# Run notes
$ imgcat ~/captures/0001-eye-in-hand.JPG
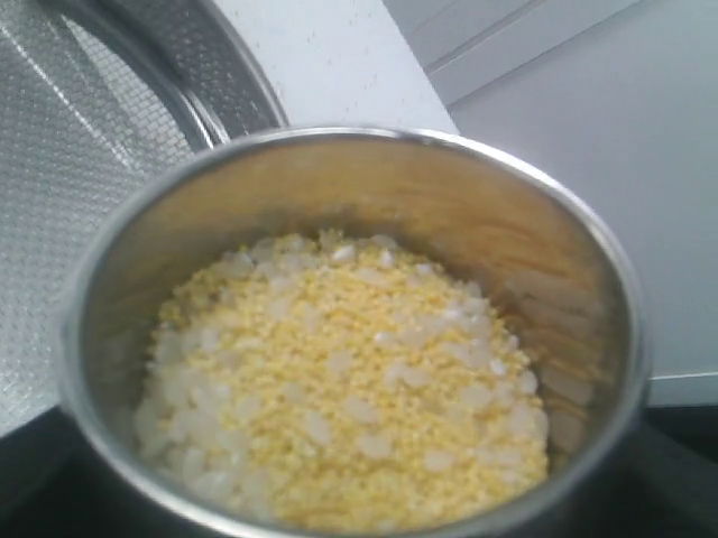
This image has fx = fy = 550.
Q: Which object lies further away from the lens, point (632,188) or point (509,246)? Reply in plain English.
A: It's point (632,188).
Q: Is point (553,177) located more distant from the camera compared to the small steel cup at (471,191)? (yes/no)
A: Yes.
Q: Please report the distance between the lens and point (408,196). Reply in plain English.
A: That's 111 millimeters.
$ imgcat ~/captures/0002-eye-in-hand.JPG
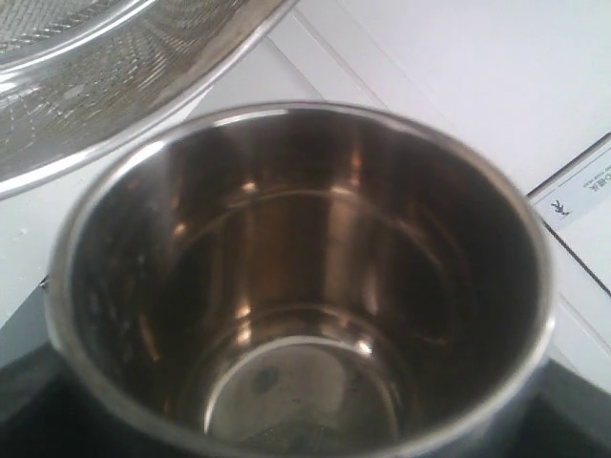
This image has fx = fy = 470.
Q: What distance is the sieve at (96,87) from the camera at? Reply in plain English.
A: Around 174 millimeters.
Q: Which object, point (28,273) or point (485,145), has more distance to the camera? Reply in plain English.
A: Probably point (485,145).
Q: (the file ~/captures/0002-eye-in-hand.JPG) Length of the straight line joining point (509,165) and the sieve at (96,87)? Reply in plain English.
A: It comes to 737 millimeters.
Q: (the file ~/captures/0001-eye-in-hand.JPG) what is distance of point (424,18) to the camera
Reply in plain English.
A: Around 852 millimeters.
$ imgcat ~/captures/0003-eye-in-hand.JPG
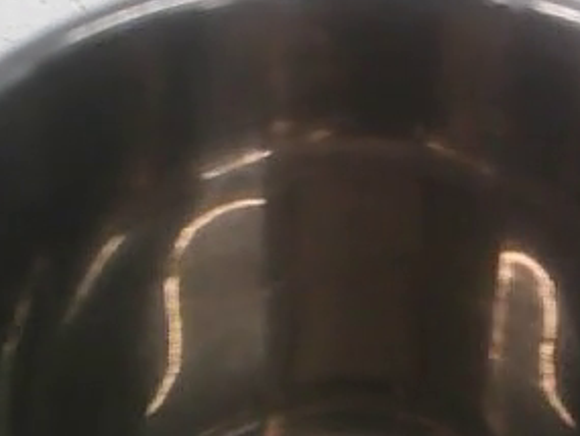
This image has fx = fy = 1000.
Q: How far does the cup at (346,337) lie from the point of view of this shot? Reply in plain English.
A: Close to 135 millimeters.
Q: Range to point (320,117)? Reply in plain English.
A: 119 millimeters from the camera.
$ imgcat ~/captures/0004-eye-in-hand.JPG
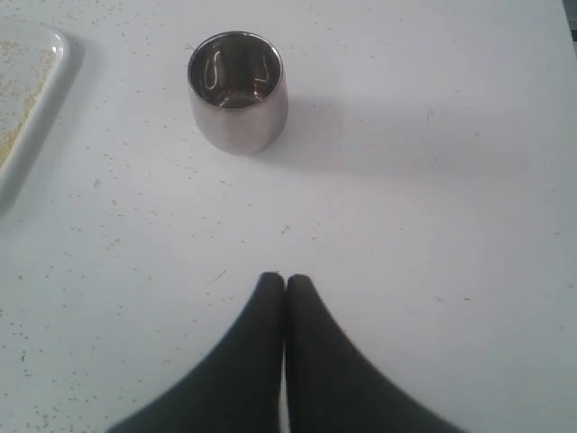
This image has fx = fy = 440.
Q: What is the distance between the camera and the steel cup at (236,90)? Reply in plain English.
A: Estimated at 367 millimeters.
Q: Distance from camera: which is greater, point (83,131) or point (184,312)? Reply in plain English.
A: Point (83,131), it's more distant.
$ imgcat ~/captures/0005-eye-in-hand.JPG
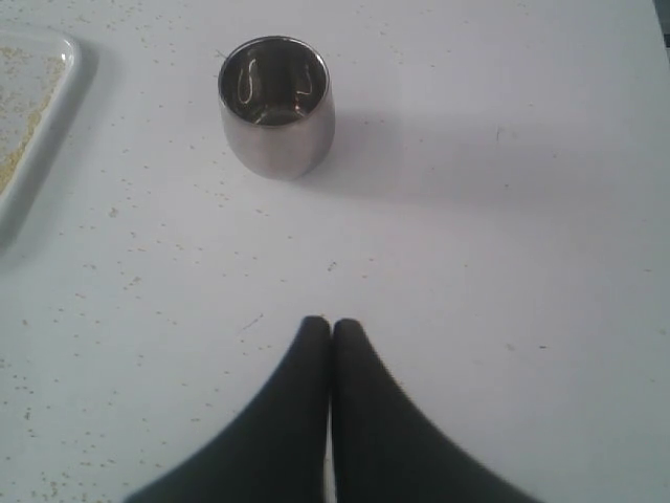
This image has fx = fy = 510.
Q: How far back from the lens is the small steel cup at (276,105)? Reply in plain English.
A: It's roughly 367 millimeters from the lens.
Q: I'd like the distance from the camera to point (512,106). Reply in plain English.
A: Looks like 393 millimeters.
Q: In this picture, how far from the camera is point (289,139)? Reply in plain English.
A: Around 312 millimeters.
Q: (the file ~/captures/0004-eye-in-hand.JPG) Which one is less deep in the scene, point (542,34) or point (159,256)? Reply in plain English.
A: Point (159,256) sits closer.
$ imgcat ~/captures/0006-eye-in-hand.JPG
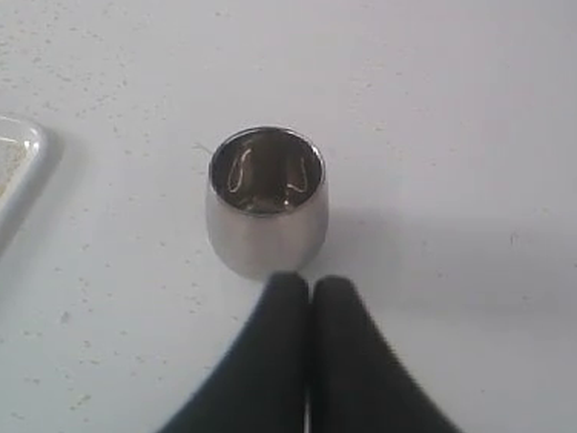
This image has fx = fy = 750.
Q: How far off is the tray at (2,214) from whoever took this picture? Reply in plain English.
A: The camera is 508 millimeters from the tray at (2,214).
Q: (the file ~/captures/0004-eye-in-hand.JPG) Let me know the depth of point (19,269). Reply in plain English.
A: Point (19,269) sits about 335 millimeters away.
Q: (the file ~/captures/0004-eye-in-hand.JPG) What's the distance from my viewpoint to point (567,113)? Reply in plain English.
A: It's roughly 382 millimeters from the lens.
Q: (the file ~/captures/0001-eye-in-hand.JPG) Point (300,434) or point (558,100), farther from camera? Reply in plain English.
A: The farther one is point (558,100).
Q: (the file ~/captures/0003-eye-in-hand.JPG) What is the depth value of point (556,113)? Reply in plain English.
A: Approximately 111 millimeters.
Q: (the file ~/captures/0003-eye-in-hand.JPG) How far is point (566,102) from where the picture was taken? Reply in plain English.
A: It's about 110 millimeters away.
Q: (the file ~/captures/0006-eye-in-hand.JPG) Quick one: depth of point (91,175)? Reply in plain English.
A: Looks like 531 millimeters.
